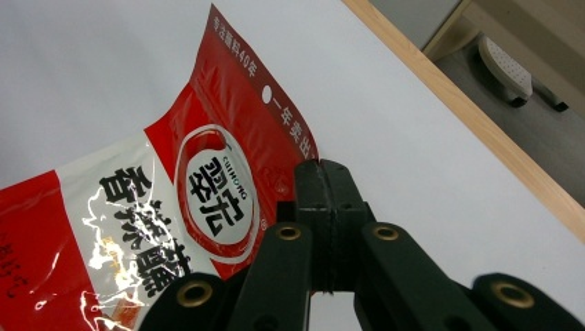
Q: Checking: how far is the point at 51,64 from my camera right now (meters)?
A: It's about 0.236 meters away.
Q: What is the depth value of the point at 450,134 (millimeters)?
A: It's about 334 millimeters away.
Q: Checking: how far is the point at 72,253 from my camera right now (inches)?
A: It's about 6.4 inches away.
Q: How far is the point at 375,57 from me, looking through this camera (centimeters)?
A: Maybe 36.7 centimeters.
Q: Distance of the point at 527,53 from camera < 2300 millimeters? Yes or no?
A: yes
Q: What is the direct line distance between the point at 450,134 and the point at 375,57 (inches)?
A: roughly 5.0 inches
